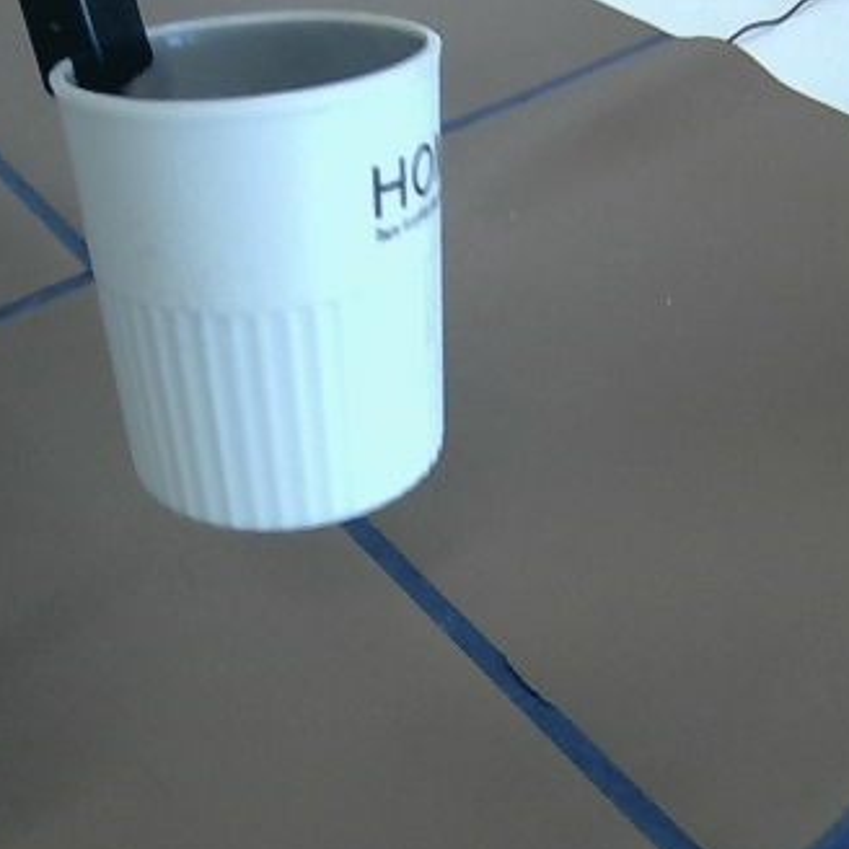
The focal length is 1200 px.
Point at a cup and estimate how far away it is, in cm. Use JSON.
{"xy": [260, 177], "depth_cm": 25.6}
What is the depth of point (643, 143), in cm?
65.8
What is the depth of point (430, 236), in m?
0.288
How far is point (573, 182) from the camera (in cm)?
63.1
